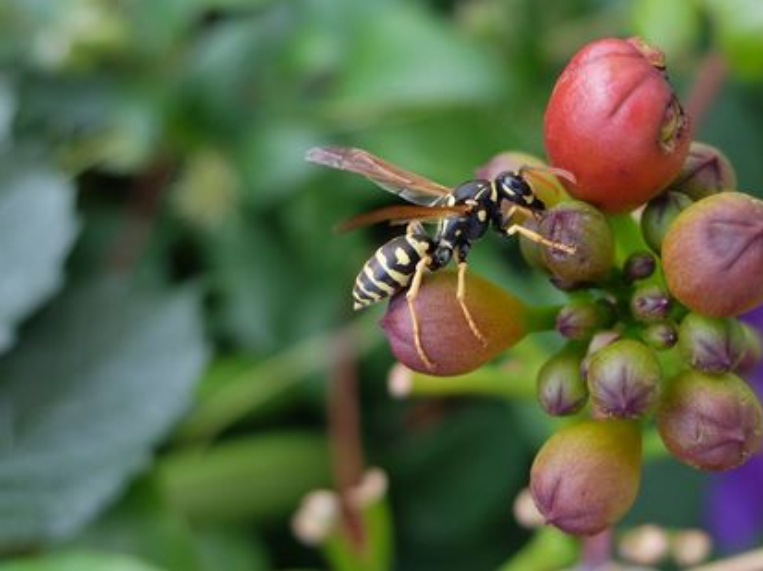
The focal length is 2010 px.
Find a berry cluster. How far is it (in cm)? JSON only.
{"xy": [623, 291], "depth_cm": 16.4}
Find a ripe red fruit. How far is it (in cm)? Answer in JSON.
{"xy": [616, 124], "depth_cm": 14.9}
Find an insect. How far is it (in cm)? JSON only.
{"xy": [449, 233], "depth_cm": 16.4}
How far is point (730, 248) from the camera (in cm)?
14.8
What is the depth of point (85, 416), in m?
0.22
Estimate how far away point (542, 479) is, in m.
0.15
